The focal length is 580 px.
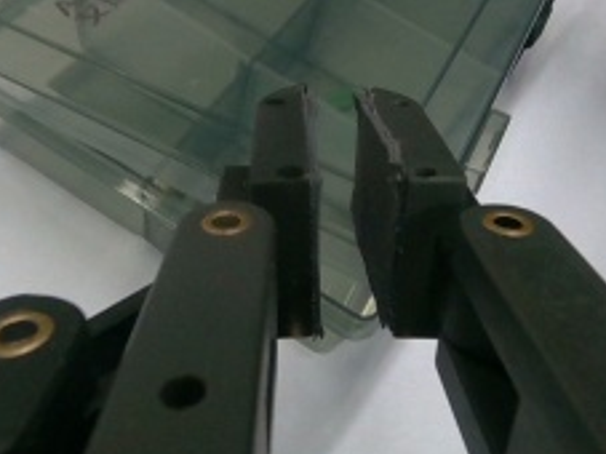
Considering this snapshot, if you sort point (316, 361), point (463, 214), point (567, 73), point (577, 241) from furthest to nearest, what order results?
point (567, 73)
point (577, 241)
point (316, 361)
point (463, 214)

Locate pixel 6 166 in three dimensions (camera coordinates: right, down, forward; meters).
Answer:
(-0.092, -0.019, 0.178)

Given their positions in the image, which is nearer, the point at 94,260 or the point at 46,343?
the point at 46,343

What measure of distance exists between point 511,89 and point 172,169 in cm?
16.1

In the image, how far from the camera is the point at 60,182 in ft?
0.580

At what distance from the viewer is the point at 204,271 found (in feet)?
0.238

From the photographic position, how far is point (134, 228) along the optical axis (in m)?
0.172

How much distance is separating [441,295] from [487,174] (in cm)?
13.9

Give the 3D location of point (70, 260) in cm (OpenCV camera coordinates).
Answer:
(-6.8, 1.0, 17.0)

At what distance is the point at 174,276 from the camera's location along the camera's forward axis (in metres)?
0.072

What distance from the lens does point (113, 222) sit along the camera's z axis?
0.177 metres

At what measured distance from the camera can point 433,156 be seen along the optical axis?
9.4 cm

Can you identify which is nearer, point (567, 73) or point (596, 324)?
point (596, 324)

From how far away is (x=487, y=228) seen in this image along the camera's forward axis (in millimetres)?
80

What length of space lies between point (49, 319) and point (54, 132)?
89 millimetres

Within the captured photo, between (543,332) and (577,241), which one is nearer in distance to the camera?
(543,332)

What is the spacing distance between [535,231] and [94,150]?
106 mm

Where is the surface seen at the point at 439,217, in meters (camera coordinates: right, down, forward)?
(0.021, -0.002, 0.088)

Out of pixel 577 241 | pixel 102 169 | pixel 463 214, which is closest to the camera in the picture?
pixel 463 214

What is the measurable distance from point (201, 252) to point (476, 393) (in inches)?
1.65

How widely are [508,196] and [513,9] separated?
6.8 cm

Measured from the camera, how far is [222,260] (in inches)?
2.93

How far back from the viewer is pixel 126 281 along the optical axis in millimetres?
171
